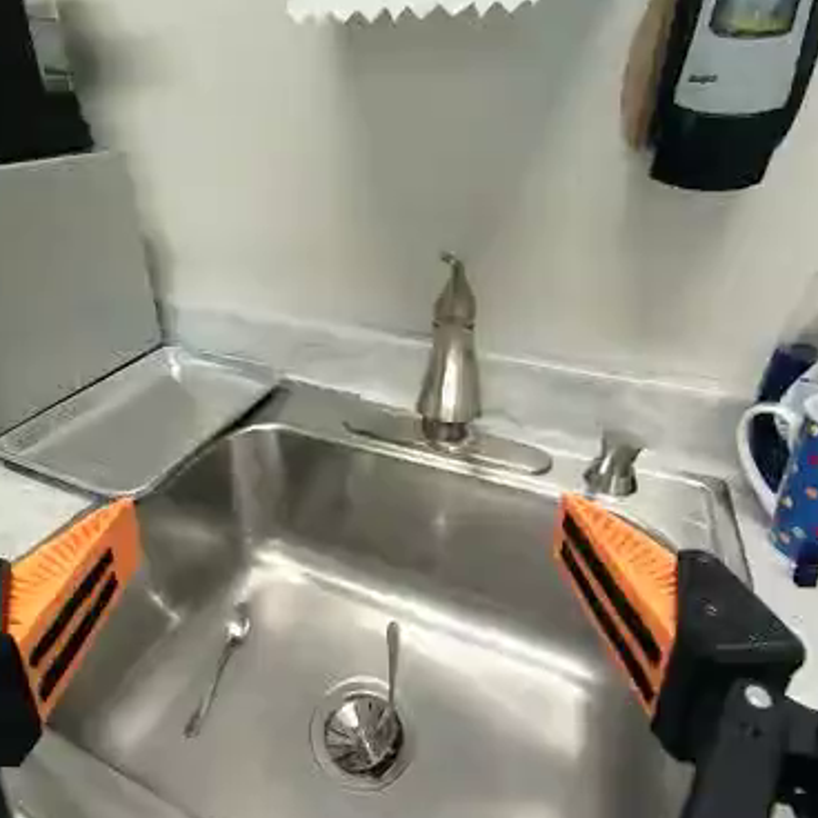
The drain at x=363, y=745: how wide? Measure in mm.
99 mm.
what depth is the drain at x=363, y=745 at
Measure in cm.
54.8 cm.
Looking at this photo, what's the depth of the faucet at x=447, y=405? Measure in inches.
15.3 in.
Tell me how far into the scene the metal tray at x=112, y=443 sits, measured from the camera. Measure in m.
0.654 m.
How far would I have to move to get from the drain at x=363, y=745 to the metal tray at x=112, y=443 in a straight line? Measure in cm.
44.6 cm.
